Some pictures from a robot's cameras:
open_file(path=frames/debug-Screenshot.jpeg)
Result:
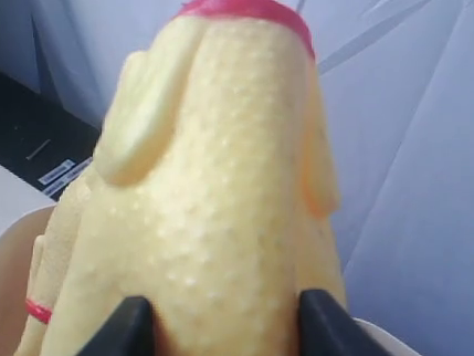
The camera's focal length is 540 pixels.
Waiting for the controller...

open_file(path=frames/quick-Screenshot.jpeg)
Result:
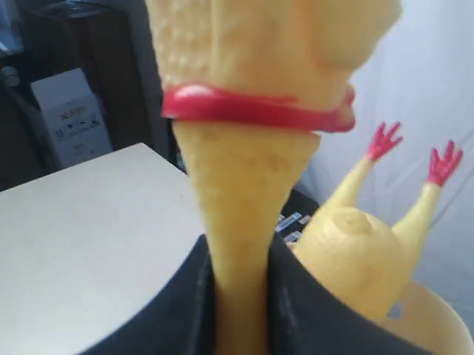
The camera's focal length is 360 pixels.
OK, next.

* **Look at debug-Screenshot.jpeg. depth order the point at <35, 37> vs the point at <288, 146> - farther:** point at <35, 37>
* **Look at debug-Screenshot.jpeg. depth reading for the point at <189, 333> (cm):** 11
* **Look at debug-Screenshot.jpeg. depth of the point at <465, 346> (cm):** 59
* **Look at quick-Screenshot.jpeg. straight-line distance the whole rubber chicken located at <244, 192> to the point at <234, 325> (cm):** 4
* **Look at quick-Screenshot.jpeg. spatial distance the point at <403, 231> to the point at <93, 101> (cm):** 148
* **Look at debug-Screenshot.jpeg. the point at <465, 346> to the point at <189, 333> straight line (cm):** 57
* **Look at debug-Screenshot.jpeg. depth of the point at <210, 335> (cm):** 10
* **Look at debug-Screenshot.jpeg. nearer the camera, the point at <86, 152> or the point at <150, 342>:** point at <150, 342>
